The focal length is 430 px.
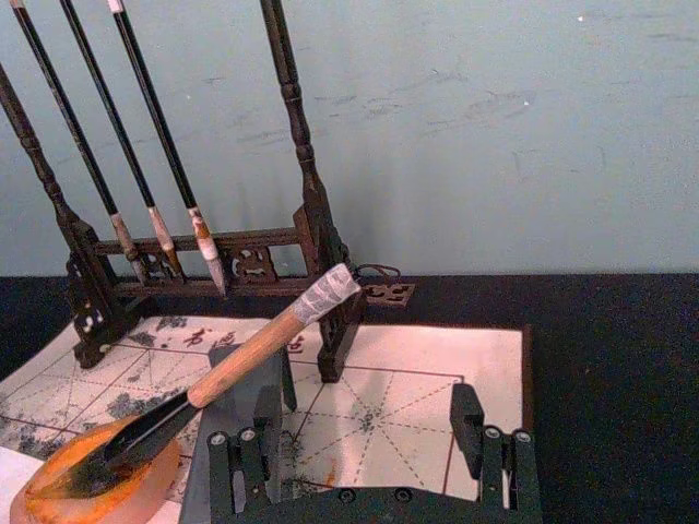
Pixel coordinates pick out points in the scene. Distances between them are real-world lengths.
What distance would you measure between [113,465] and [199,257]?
1.020 feet

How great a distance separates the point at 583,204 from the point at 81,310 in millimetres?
458

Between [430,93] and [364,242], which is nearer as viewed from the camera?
[430,93]

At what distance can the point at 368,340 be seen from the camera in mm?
356

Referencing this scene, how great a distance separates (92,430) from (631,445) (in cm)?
34.8

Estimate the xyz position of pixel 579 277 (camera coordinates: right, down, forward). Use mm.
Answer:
(204, 14, 374)

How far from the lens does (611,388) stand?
0.268 m

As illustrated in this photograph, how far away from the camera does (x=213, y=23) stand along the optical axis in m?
0.382

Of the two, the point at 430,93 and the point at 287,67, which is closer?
the point at 287,67

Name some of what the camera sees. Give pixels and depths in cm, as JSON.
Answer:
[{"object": "brush", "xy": [246, 355], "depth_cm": 21.0}]

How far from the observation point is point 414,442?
0.260 metres

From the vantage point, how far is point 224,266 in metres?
0.359

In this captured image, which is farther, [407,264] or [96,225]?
[96,225]

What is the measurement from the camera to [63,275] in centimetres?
63.5

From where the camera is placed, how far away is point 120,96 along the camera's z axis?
451 mm

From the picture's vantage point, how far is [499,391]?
281 mm

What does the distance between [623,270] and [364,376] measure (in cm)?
24.6

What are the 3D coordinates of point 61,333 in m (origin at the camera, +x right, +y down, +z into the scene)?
(-0.321, 0.080, 0.480)
